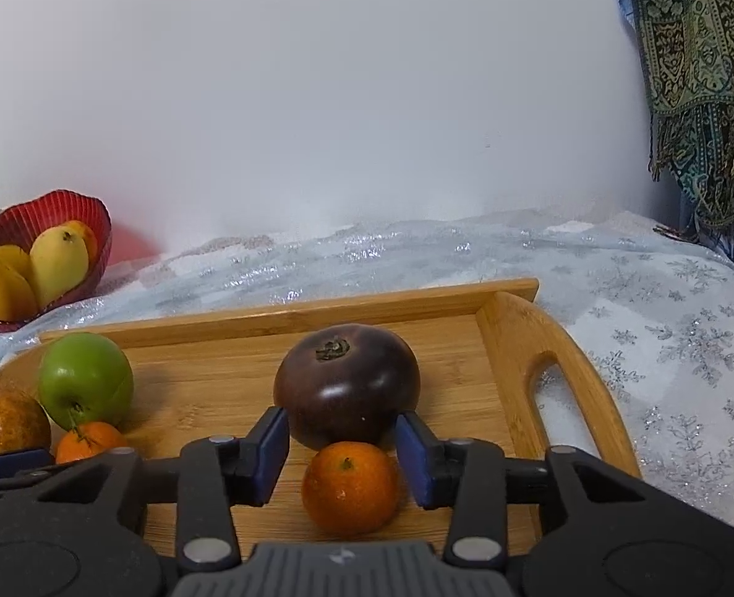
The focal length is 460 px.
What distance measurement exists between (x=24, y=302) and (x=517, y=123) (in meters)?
0.622

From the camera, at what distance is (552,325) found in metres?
0.219

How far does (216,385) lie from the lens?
0.859ft

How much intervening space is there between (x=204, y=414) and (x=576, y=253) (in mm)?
337

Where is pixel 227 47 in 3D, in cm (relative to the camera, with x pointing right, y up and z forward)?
(-16.8, 31.2, 49.2)

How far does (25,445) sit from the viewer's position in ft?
0.605

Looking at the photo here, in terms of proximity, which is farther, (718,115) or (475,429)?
(718,115)

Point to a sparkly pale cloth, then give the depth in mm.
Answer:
(690, 346), 244 mm

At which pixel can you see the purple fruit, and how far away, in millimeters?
[347, 386], 184 millimeters

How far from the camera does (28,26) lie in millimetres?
441

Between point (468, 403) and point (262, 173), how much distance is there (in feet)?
1.470

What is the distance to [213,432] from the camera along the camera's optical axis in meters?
0.227

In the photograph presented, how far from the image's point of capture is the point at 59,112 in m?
0.512

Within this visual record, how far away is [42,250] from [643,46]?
0.756 meters

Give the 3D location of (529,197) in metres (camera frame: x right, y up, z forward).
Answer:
(0.220, 0.137, 0.585)

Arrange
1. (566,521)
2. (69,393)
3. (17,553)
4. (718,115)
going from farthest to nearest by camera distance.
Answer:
1. (718,115)
2. (69,393)
3. (566,521)
4. (17,553)

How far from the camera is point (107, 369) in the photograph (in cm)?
21.8

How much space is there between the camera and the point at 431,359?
0.852 feet

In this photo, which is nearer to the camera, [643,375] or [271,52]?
[643,375]
